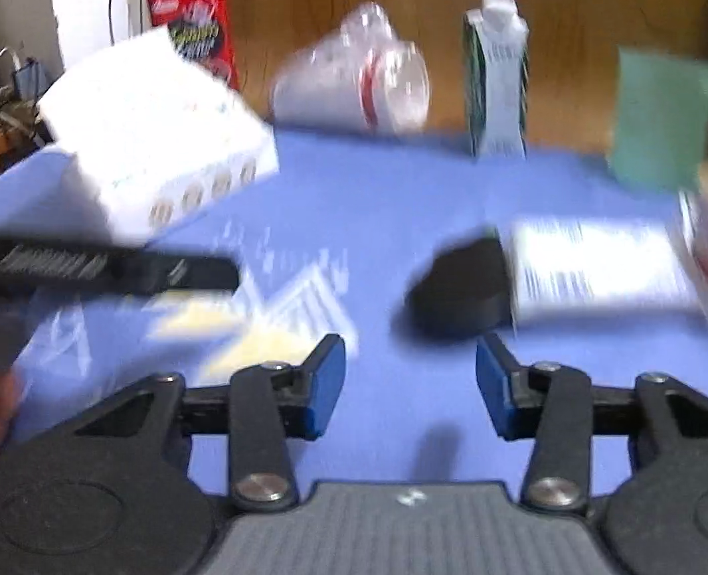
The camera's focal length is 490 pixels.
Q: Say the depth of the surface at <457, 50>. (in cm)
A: about 44.3 cm
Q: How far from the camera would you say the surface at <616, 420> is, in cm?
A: about 8.3 cm
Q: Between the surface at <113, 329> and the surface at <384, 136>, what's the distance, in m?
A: about 0.290 m
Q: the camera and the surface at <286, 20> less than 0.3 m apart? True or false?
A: false
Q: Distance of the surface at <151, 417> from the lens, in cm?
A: about 7.7 cm
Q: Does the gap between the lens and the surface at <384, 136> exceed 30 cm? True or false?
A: true
